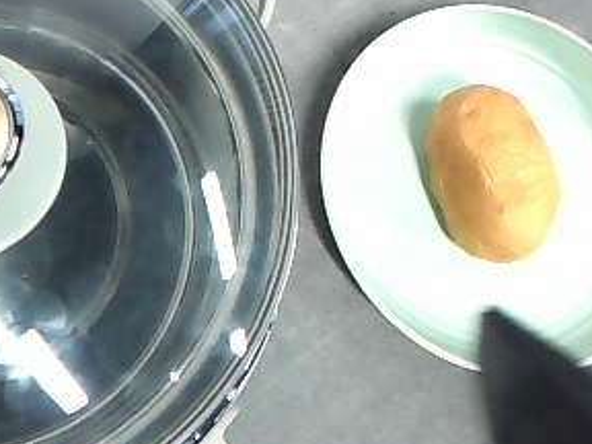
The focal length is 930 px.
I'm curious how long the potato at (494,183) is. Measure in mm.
92 millimetres.
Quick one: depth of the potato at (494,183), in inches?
18.5 inches.
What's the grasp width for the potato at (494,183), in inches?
2.5 inches.
